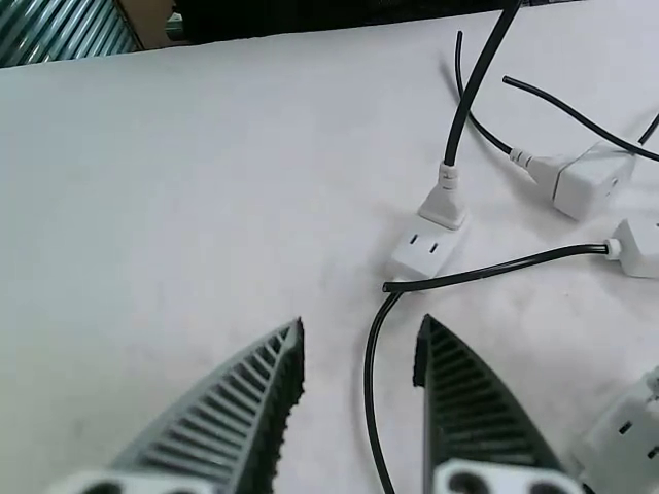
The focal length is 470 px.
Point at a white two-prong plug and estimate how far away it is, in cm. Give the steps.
Pixel: (436, 231)
Endpoints: (406, 280), (458, 189)
Apparent size = √((458 − 406)² + (280 − 189)²) = 105 px
Real size ≈ 4.9 cm
Depth = focal length × real size ÷ apparent size = 470 × 4.9 ÷ 105 = 21.9 cm
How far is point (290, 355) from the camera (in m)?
0.11
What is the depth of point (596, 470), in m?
0.17
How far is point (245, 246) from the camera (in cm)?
24.4
